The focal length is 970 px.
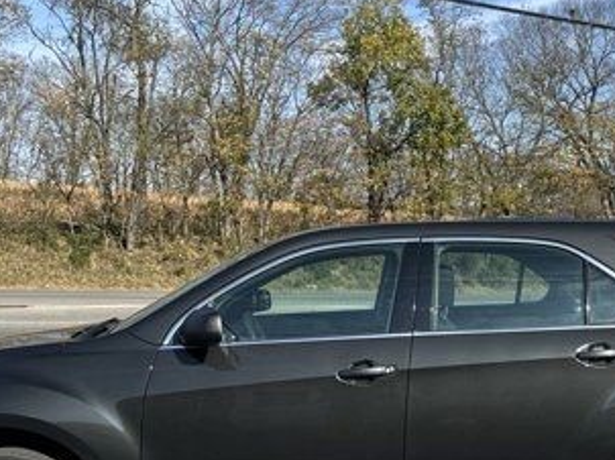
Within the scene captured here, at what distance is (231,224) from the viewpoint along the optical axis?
32.7 meters

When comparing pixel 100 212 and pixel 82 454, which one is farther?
pixel 100 212

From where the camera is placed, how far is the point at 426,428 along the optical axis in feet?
13.2

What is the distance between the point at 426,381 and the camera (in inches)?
160

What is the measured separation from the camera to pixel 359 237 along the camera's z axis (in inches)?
174

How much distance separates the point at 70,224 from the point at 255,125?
7.56 metres

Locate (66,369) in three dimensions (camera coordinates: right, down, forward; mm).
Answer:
(-1016, 593, 4144)

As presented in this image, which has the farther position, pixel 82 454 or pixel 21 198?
pixel 21 198

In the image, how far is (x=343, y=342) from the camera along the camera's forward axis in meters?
4.15

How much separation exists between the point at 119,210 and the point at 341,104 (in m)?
8.32

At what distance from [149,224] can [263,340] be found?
29.7m

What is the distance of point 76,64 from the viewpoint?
3108 cm

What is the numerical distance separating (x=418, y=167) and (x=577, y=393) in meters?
27.9

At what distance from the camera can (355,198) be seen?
105ft

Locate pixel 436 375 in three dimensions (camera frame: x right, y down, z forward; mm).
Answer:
(552, 621, 4066)

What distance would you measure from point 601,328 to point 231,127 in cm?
2732

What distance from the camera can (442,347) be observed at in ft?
13.5

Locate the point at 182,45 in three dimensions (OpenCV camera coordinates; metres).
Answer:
(-3.85, -5.69, 31.03)

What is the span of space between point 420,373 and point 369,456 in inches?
16.4

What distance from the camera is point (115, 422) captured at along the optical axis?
406 cm

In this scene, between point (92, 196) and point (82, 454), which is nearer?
point (82, 454)
